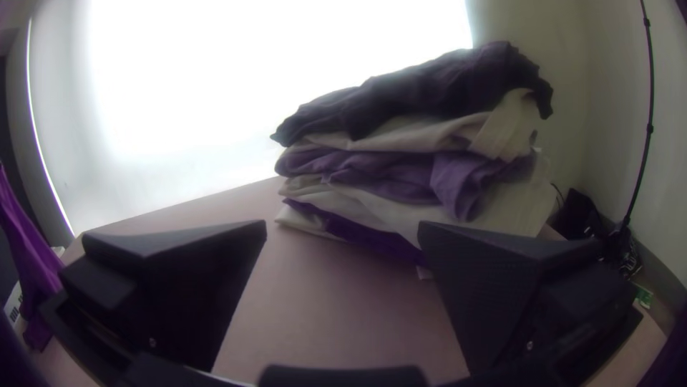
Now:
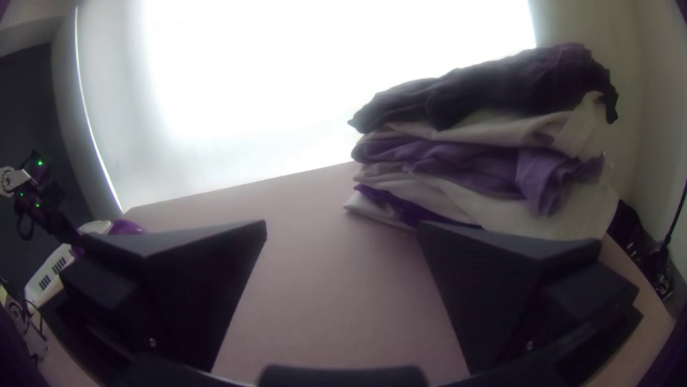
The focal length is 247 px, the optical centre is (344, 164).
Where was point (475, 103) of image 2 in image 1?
[390, 110]
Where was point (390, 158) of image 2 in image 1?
[309, 170]
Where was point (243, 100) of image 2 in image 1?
[180, 117]
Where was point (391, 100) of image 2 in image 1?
[310, 113]
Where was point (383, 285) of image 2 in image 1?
[314, 297]
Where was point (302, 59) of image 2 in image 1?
[235, 72]
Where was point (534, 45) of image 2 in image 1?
[471, 47]
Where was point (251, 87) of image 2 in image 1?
[187, 103]
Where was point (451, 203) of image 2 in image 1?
[370, 213]
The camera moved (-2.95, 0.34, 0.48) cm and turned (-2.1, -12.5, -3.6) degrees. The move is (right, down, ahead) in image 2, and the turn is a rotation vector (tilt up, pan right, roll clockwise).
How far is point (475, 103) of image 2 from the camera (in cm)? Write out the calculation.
Same point in image 1: (390, 110)
Lens distortion: too large to triangulate
Depth by eye ≈ 20.5 cm
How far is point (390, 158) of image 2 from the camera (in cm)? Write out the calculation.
Same point in image 1: (309, 170)
Lens distortion: small
With the camera's turn undone = (309, 170) rotated by (2.1, 12.5, 3.6) degrees = (363, 160)
Parallax in x = 363 - 390 = -27 px
Pixels from centre = 363 - 344 = 19 px
Depth = (focal length · move right - pixels from centre · move ahead) / parallax = (247 · (-2.95) - 19 · 0.48) / (-27) = (-728.65 - 9.12) / (-27) = -737.77 / (-27) = 27.3 cm
